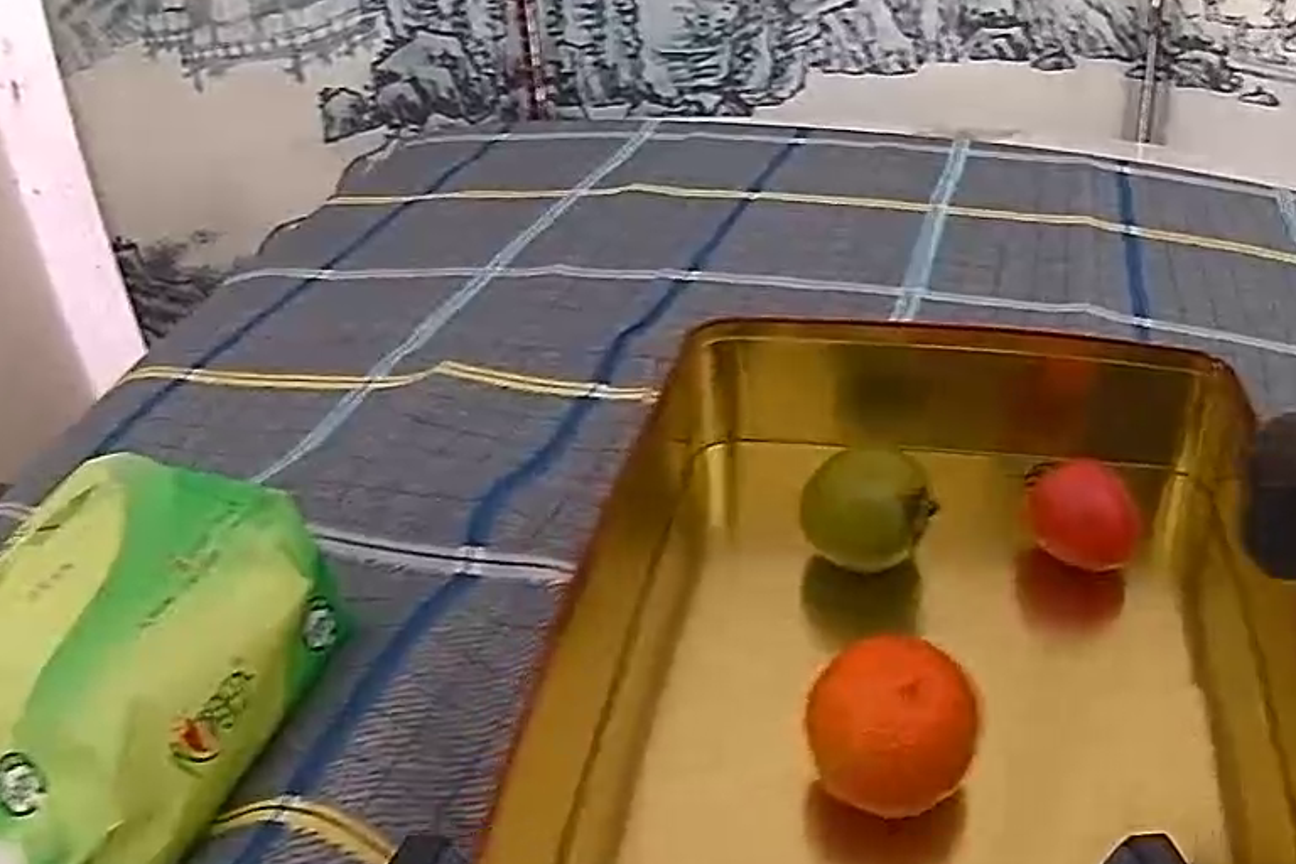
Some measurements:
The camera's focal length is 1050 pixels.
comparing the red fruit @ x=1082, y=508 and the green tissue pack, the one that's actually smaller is the red fruit.
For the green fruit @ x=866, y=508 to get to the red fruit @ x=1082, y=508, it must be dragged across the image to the right.
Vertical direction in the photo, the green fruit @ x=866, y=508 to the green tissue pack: down.
